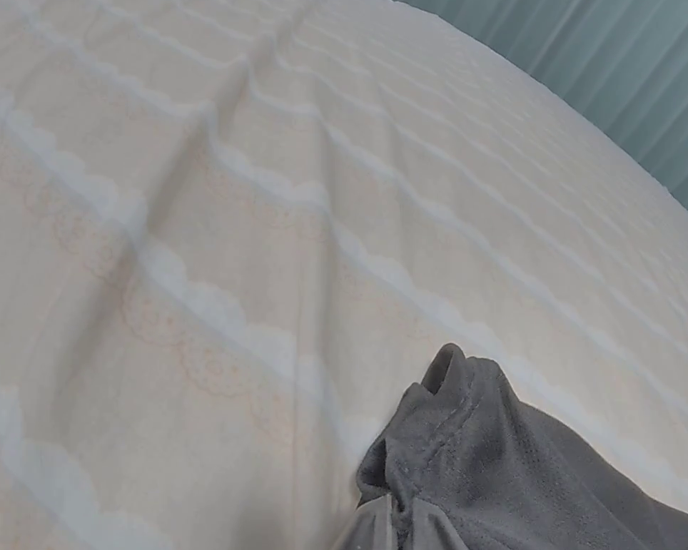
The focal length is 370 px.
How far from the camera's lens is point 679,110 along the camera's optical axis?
980 millimetres

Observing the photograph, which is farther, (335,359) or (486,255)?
(486,255)

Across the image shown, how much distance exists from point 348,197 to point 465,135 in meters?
0.205

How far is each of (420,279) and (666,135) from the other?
1.542 m

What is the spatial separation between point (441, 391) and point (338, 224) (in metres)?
0.098

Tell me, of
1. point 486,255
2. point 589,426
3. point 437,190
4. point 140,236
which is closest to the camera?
point 140,236

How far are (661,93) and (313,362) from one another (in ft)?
5.284

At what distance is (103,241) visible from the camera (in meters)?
0.125

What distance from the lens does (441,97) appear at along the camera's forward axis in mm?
402

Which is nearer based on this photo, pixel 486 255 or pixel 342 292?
pixel 342 292

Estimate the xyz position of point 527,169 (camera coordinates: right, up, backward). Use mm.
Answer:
(190, 116, -357)

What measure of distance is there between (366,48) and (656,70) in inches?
51.02

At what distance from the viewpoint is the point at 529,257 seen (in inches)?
9.51

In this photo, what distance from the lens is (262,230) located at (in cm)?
16.8

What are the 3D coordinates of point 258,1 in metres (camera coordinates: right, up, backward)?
(-0.122, 0.363, -0.436)

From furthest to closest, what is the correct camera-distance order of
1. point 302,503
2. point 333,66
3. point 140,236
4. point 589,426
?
1. point 333,66
2. point 589,426
3. point 140,236
4. point 302,503

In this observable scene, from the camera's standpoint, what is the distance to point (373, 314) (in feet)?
0.522

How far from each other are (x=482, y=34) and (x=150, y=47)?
1.465 m

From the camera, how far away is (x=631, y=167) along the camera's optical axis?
2.378 ft

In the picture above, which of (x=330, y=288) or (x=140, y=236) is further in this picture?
(x=330, y=288)

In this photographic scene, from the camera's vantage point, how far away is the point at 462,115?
38.8cm

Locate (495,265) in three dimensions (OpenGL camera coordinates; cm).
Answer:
(9.3, 0.8, -21.8)

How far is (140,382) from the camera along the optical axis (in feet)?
0.355
